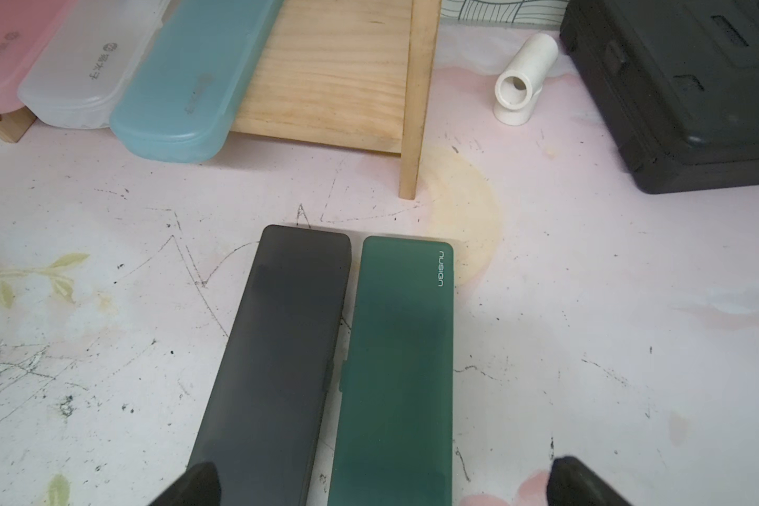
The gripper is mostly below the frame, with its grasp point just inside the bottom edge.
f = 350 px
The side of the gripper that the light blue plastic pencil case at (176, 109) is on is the left.
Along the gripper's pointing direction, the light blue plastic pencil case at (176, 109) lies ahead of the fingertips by 0.199m.
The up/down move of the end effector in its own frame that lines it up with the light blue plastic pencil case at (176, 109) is 0.076m up.
